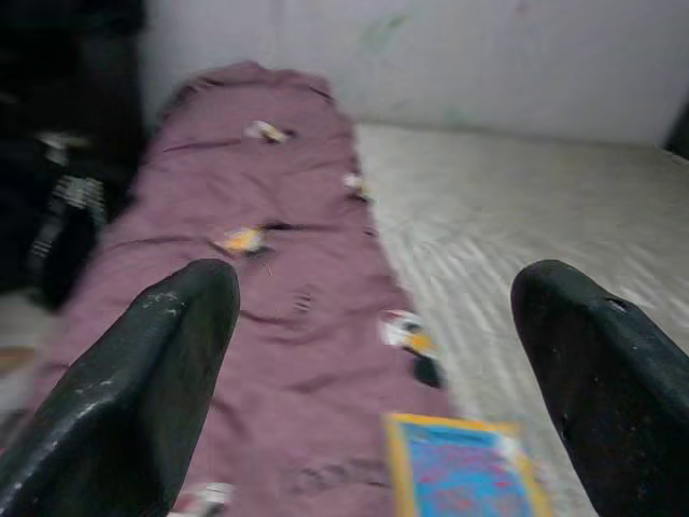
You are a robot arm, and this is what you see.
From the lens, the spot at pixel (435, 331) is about 62.3 centimetres away.
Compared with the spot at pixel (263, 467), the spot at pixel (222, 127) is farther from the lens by 63.5 centimetres.
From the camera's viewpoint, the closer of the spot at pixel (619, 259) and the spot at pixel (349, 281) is the spot at pixel (349, 281).
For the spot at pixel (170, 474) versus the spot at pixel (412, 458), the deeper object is the spot at pixel (412, 458).
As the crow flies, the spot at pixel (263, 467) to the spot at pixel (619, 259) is 80.0 centimetres.
